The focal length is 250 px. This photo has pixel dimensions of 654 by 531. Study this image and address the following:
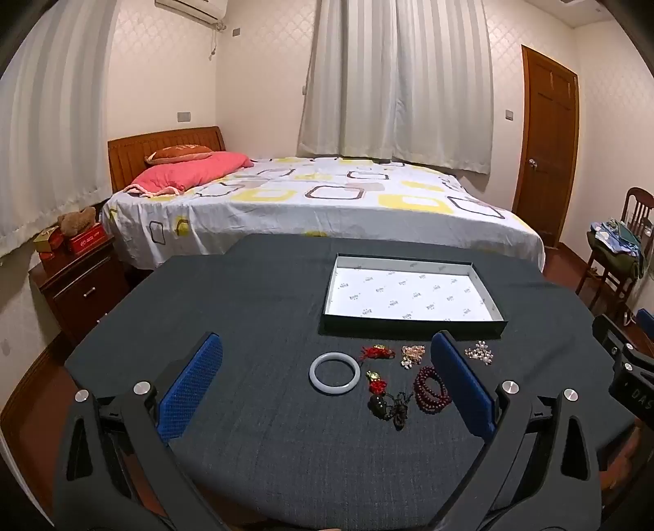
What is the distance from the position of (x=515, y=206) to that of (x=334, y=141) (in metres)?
1.81

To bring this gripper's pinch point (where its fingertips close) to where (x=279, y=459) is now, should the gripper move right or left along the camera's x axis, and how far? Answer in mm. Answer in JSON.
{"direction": "left", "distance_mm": 53}

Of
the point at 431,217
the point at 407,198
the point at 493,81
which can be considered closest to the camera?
the point at 431,217

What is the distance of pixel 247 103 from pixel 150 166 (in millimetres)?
1142

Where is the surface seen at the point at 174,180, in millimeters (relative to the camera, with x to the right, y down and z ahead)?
(-790, -428, 1077)

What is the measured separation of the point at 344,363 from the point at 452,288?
0.987 feet

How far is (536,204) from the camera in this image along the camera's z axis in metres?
1.81

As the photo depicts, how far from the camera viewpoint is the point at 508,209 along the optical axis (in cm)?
192.7

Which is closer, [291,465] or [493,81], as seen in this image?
[291,465]

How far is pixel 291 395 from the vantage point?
11.44 inches

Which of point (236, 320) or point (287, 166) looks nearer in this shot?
point (236, 320)

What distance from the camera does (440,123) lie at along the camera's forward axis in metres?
1.65

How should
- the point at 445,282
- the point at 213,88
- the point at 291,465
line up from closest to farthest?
1. the point at 291,465
2. the point at 445,282
3. the point at 213,88

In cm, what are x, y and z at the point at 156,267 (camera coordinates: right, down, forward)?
(-78.9, 1.7, 97.0)

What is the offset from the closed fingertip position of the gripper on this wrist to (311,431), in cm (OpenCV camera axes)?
(-1.9, 16.0, 11.6)

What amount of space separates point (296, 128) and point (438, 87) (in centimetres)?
126.7

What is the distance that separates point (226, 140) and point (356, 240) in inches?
80.26

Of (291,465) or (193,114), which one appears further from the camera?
(193,114)

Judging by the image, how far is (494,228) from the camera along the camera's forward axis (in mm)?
687

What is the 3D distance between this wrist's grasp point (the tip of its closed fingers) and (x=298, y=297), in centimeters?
35.1

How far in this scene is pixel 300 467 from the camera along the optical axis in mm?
204

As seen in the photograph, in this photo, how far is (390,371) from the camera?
32.3cm

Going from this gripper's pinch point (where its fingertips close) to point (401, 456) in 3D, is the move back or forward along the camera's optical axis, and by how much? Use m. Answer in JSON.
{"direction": "forward", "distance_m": 0.082}

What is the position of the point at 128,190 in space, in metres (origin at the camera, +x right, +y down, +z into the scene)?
(-1.070, -0.397, 1.003)

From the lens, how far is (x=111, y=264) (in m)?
0.83

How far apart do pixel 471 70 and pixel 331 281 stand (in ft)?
7.26

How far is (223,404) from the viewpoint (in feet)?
0.88
